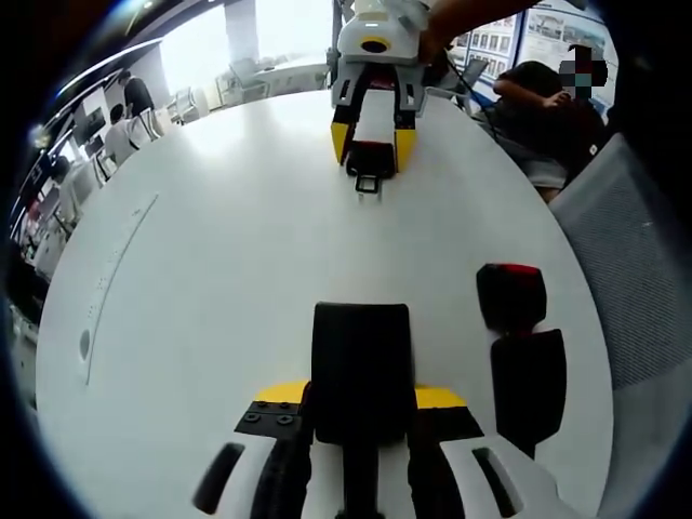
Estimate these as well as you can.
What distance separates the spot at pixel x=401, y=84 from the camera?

17.8cm

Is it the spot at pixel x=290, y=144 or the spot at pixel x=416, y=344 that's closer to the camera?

the spot at pixel x=416, y=344

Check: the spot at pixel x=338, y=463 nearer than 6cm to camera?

no

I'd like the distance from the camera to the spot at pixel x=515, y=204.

21.5cm

